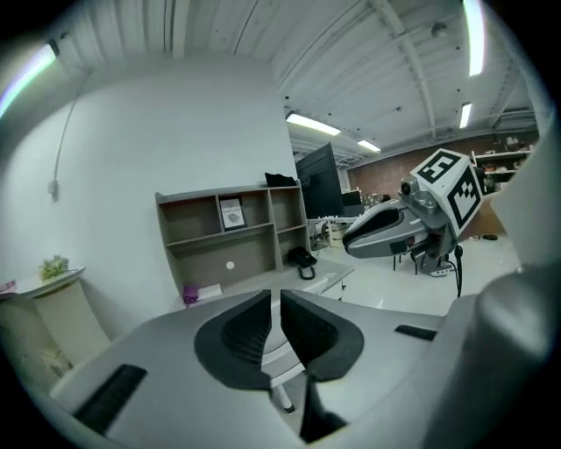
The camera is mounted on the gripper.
1. So how far away from us is the spot at pixel [183, 226] in this picture?
roughly 26.2 in
2. So how far away from us is the spot at pixel [287, 210] in this picture?
roughly 39.3 in
3. So how far away from us is the spot at pixel [200, 178] in this picture?
roughly 28.1 in
4. So how far away from us is the spot at pixel [337, 244] in this picture?
roughly 127.1 in
